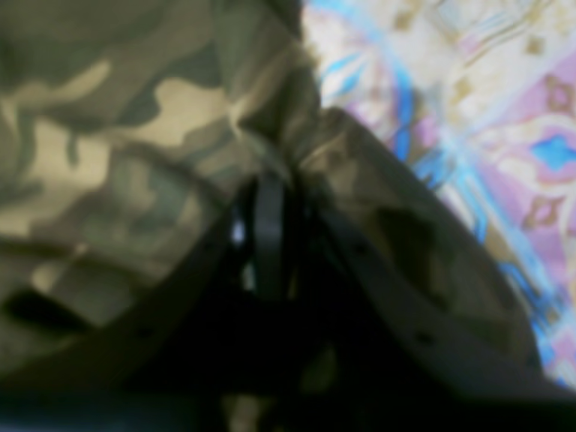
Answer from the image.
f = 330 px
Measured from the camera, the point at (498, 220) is 13.1 cm away.
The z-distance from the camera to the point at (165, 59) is 10.9 cm.
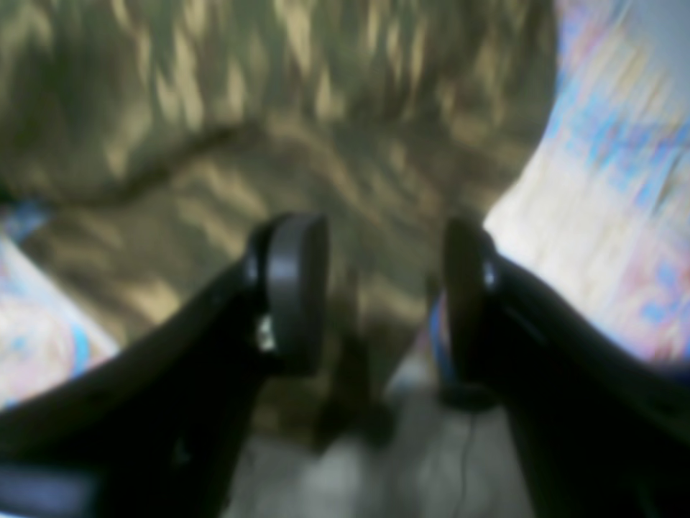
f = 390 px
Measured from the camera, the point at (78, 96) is 22.9 cm away.
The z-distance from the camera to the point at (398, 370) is 19.9 cm.
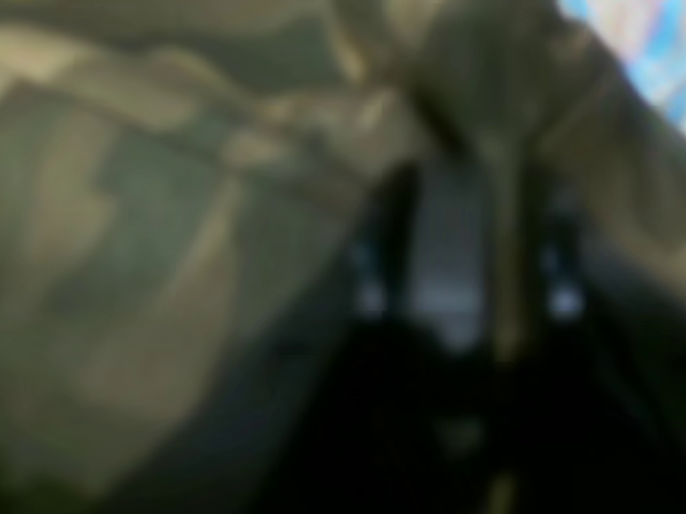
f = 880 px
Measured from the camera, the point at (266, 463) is 7.2 cm away.
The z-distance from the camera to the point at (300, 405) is 7.9 cm.
